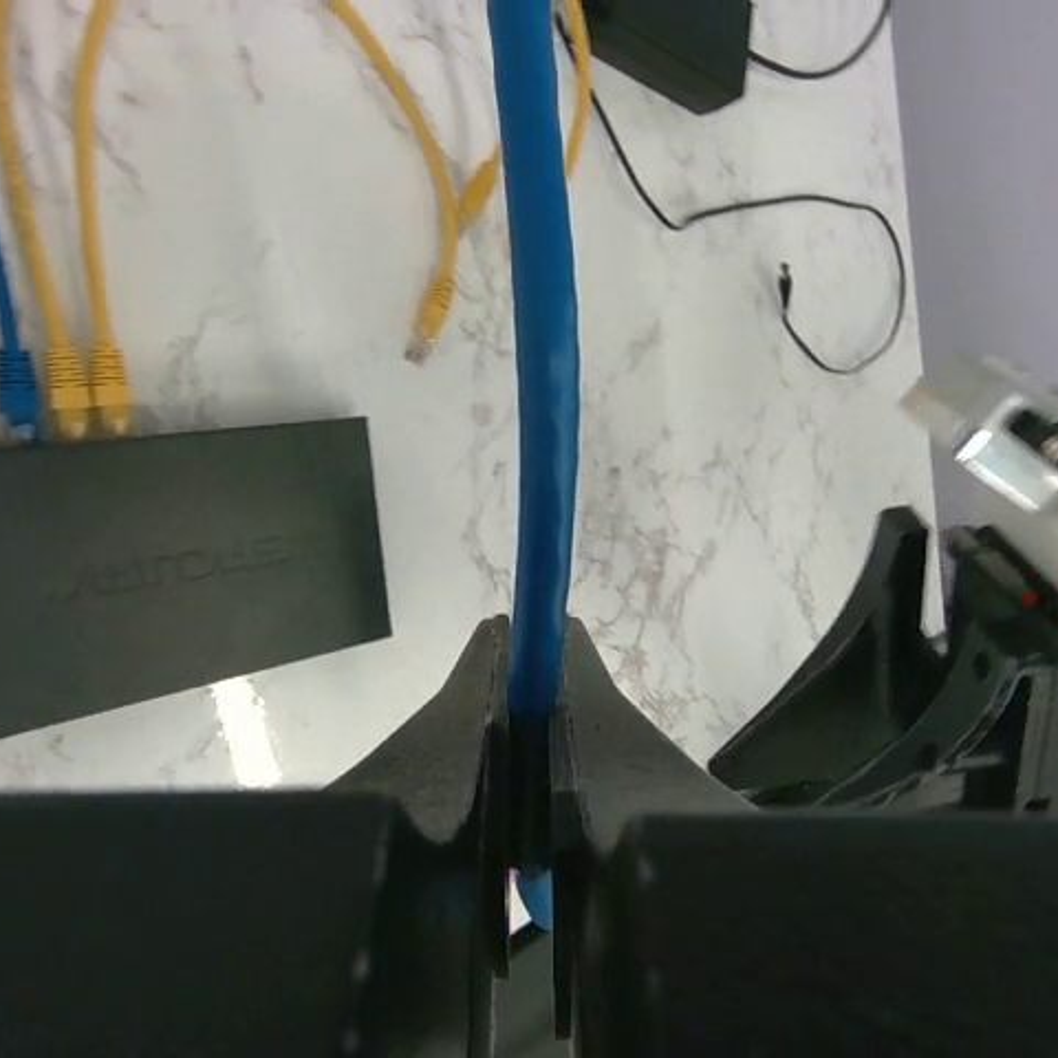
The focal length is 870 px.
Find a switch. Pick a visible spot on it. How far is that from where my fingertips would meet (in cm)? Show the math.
Where the fingertips would meet: pixel (532, 640), depth: about 14.9 cm
Switch: pixel (153, 578), depth: about 32.4 cm
Forward = object depth - fingertip depth = 32.4 - 14.9 = 17.5 cm
Right of the fingertips: about -14.5 cm
Down from the fingertips: about -0.1 cm
Total distance = sqrt(forward^2 + right^2 + down^2) = sqrt(17.5^2 + (-14.5)^2 + (-0.1)^2) = 22.7 cm
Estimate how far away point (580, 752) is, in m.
0.09
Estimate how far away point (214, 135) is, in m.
0.35
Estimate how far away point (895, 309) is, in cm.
67.7
